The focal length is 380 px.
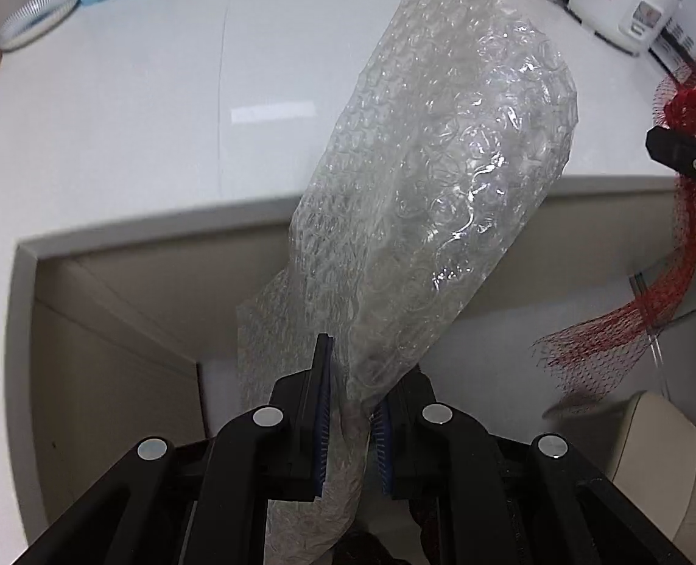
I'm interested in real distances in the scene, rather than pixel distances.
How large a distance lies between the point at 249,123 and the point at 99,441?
0.429 meters

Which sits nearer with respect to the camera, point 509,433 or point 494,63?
point 494,63

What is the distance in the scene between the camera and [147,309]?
499mm

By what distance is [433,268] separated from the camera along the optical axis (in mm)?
86

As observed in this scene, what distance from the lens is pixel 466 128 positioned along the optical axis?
0.271 feet

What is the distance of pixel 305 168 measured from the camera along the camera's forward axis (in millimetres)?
293

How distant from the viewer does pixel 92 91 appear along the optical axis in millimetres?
309

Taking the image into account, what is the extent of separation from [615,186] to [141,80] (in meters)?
0.573

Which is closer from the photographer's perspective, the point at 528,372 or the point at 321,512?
the point at 321,512

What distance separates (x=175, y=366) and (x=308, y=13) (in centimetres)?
72.7

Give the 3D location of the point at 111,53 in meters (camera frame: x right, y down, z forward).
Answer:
(-0.300, -0.281, 0.334)

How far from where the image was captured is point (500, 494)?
54mm

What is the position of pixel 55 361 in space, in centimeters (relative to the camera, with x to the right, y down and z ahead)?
(-32.5, 9.5, 31.7)

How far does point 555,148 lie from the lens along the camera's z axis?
0.268 feet

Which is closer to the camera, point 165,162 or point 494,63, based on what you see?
point 494,63

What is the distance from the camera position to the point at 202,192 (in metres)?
0.277

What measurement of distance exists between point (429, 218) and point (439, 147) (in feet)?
0.061
